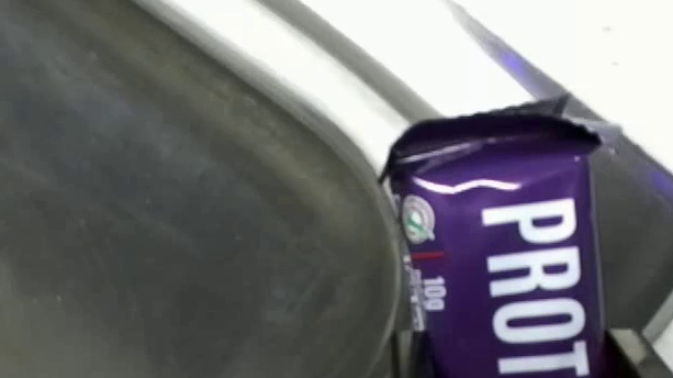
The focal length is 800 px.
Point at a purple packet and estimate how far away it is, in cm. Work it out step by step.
Location: (489, 169)
Edge pixels: (429, 340), (602, 331)
Size in pixels = √((602 − 429)² + (340 − 331)²) = 173 px
True size ≈ 3.2 cm
Distance from the camera = focal length × true size / size in pixels = 800 × 3.2 / 173 = 14.8 cm
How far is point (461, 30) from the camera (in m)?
0.188
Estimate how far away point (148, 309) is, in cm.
35.1
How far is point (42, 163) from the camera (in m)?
0.344
